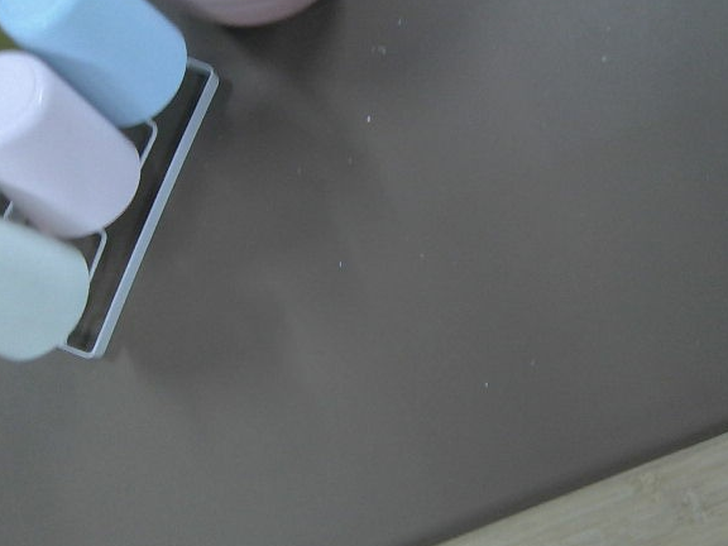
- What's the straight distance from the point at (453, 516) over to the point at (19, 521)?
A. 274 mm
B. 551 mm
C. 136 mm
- A. 274 mm
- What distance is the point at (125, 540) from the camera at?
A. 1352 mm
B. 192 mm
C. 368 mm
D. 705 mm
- C. 368 mm
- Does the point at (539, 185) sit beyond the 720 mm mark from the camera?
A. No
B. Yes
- A. No
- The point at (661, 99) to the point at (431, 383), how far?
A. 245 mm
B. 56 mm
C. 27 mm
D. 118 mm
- A. 245 mm
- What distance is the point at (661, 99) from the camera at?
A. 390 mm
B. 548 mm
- A. 390 mm
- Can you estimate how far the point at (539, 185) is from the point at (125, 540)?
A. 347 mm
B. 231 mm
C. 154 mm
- A. 347 mm
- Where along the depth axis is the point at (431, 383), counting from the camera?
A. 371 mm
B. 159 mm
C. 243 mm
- A. 371 mm
